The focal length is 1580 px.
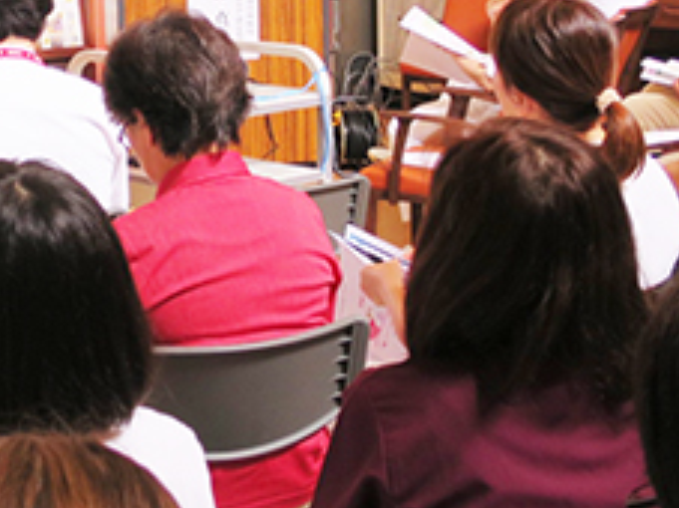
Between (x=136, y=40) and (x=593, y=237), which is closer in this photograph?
(x=593, y=237)

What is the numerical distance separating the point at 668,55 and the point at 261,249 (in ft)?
16.5

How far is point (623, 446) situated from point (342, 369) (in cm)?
65

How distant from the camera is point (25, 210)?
57.2 inches

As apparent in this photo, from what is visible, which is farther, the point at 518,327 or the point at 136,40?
the point at 136,40

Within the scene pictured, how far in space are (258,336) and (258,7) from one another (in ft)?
13.2

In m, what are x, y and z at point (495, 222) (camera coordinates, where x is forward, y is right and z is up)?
(1.60, 0.15, 0.03)

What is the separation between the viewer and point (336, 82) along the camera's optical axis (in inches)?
304

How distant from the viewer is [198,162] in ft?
7.84

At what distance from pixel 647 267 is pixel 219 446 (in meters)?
0.93

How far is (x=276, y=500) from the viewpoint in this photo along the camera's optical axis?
2315 mm

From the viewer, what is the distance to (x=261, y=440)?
7.19 feet

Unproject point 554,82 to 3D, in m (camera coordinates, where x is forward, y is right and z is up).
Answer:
(2.86, 0.38, 0.31)

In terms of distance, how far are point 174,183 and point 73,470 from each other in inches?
64.2

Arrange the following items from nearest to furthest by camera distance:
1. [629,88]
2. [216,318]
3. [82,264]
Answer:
[82,264] < [216,318] < [629,88]

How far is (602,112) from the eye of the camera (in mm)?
2902

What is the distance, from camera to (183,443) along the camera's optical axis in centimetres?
160

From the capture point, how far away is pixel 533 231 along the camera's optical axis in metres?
1.60

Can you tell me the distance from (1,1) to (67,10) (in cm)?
324

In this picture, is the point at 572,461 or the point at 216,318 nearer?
the point at 572,461

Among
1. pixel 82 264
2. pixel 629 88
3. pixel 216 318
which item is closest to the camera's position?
pixel 82 264

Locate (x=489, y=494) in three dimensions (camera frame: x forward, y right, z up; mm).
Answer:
(1569, 140, -229)

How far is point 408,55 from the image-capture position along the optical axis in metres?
4.90
